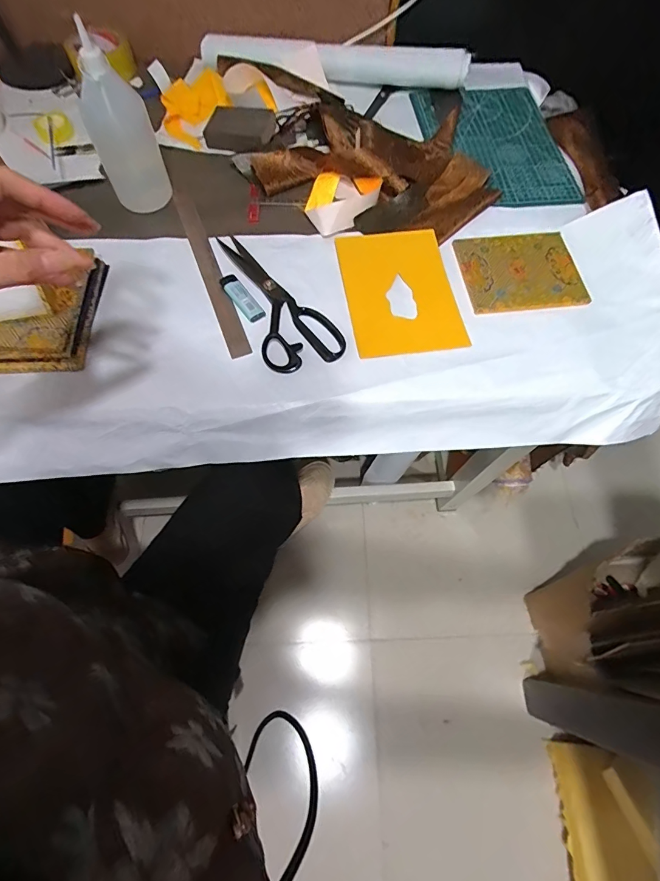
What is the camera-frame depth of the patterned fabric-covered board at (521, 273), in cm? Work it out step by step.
Edge pixels: (462, 279), (577, 268)
Physical span parallel to the image plane ≈ 15.8 cm
Span in pixels = √((577 − 462)² + (279 − 268)²) = 116 px
Focal length ≈ 420 px
Depth = focal length × physical span / span in pixels = 420 × 15.8 / 116 = 57.2 cm
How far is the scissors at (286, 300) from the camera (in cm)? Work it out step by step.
Edge pixels: (216, 239), (345, 352)
Physical span parallel to the image plane ≈ 22.3 cm
Span in pixels = √((345 − 216)² + (352 − 239)²) = 171 px
Depth = focal length × physical span / span in pixels = 420 × 22.3 / 171 = 54.8 cm
